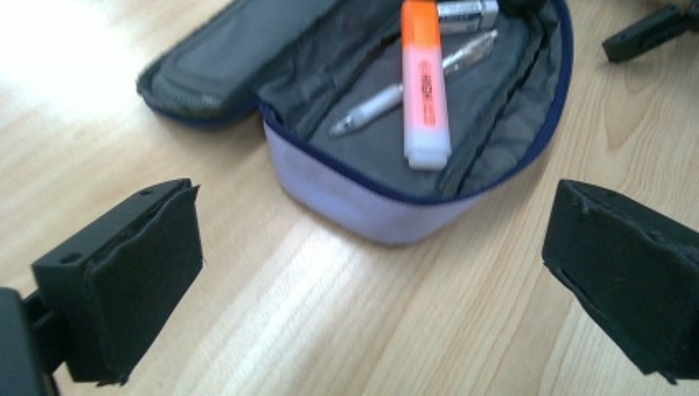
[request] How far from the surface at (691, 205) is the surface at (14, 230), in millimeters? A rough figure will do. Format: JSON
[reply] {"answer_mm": 386}
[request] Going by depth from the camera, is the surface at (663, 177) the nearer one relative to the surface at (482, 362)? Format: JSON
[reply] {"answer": false}
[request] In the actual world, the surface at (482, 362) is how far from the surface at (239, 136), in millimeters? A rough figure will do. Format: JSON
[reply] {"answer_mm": 188}
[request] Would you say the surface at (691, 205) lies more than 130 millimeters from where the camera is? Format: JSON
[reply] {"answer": true}
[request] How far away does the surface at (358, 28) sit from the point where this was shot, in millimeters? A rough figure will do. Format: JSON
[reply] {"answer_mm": 253}
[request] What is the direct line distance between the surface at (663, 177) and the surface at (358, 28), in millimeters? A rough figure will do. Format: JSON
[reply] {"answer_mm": 215}
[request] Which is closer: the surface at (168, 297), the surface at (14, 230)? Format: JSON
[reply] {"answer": "surface at (168, 297)"}
